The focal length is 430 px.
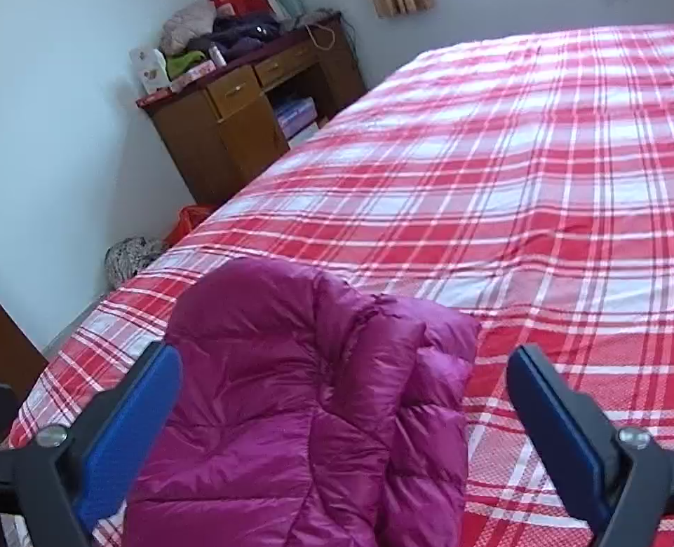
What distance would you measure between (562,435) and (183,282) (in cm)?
62.1

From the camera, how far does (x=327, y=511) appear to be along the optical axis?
0.628ft

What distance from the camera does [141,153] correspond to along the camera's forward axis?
210.1 centimetres

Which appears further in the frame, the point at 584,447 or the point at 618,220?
the point at 618,220

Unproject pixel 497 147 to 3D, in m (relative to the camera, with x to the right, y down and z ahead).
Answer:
(0.247, -0.189, 0.612)

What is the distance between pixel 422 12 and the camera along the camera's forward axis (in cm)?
202.1

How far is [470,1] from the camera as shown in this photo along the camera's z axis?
182.8cm

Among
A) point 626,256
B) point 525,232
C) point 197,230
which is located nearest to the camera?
point 626,256

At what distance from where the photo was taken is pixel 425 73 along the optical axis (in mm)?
1140

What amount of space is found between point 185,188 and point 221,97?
692mm

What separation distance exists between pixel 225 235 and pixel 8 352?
1469mm

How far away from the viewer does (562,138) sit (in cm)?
55.7

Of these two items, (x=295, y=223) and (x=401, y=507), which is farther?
(x=295, y=223)

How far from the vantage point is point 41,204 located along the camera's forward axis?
174.4 centimetres

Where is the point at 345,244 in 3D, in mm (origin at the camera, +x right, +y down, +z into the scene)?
(11, -38, 556)

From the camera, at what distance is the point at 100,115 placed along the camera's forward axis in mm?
1882

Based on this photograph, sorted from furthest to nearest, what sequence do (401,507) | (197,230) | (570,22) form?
(570,22)
(197,230)
(401,507)

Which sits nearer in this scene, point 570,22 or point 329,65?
point 570,22

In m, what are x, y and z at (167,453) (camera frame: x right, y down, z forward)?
(-0.105, 0.115, 0.241)

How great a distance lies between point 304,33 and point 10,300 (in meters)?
2.116

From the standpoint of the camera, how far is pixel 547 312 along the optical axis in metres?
0.340

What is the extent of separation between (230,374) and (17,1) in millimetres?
2301
